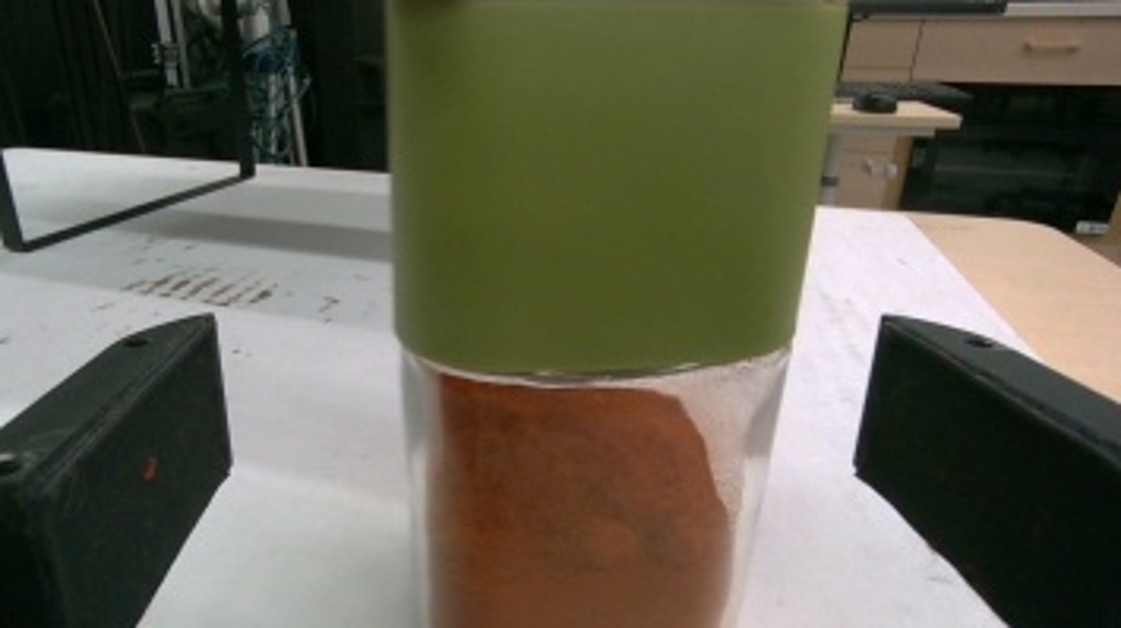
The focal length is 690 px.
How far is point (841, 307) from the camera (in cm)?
30.2
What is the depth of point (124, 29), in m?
2.192
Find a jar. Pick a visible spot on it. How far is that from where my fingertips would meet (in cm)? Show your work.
Where the fingertips would meet: at (530, 341), depth ≈ 11.2 cm
Jar: at (604, 304), depth ≈ 8.9 cm
Ahead = object depth - fingertip depth = 8.9 - 11.2 = -2.3 cm
Right of the fingertips ≈ 0.8 cm
Down from the fingertips ≈ -0.6 cm
Straight-line distance = sqrt(ahead^2 + right^2 + down^2) = sqrt((-2.3)^2 + 0.8^2 + (-0.6)^2) = 2.5 cm
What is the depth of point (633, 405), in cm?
9.4
